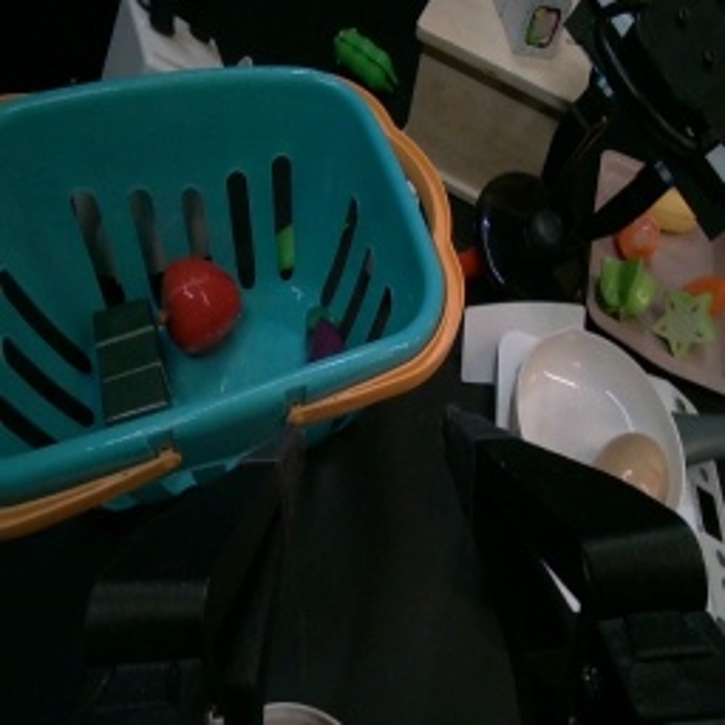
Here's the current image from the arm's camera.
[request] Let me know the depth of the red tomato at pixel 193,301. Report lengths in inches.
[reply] 12.1in
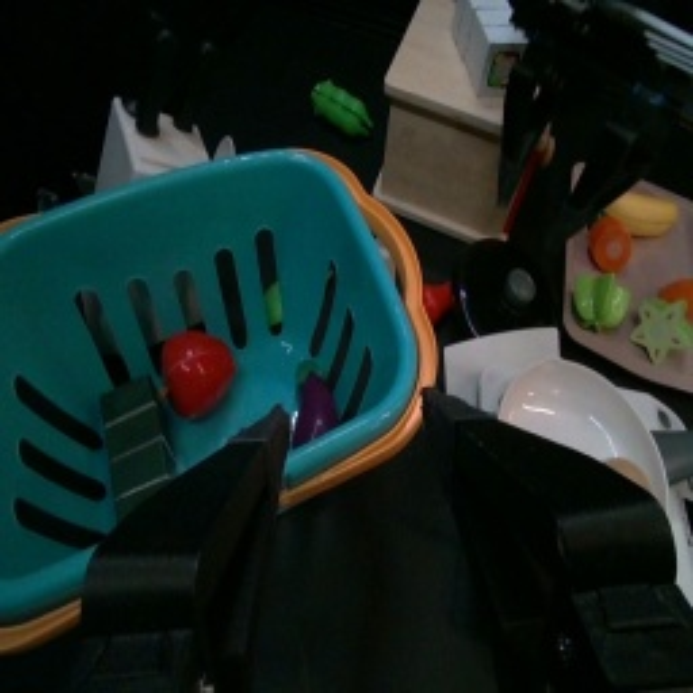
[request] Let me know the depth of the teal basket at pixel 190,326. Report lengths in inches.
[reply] 13.8in
